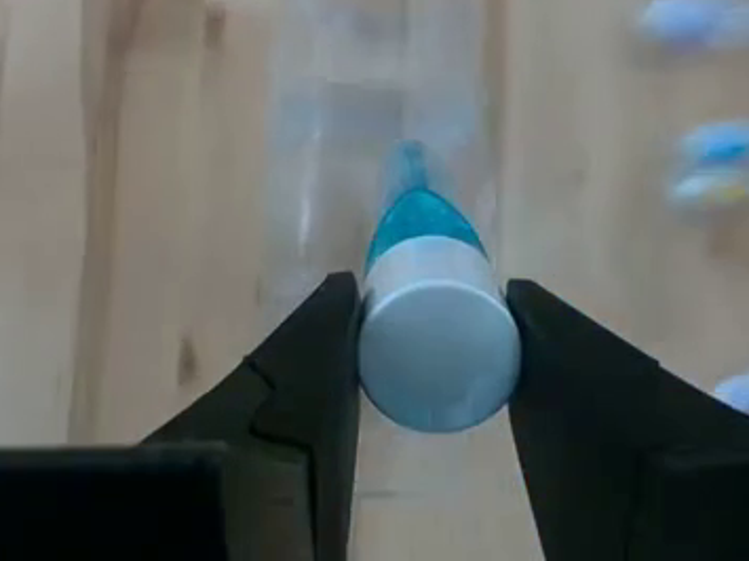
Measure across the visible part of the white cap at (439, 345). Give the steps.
Physical size ≈ 2.8 cm
Edges: (439, 237), (439, 431)
Size in the image = 431 - 237 = 194 px
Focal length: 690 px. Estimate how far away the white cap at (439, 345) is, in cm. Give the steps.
Distance from the camera = focal length × physical size / size in the image = 690 × 2.8 / 194 = 10.0 cm
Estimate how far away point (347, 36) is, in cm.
30.9
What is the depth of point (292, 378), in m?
0.072
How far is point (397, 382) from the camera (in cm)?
9.2
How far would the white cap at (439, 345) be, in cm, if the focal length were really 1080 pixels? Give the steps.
Distance from the camera = focal length × physical size / size in the image = 1080 × 2.8 / 194 = 15.6 cm
